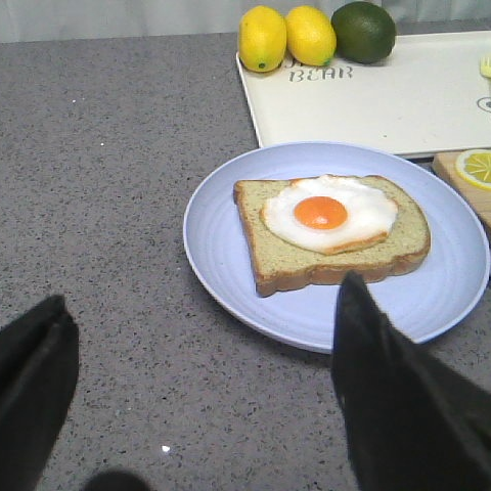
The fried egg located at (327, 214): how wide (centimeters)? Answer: 10.2
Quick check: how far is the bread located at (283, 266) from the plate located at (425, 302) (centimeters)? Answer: 10.2
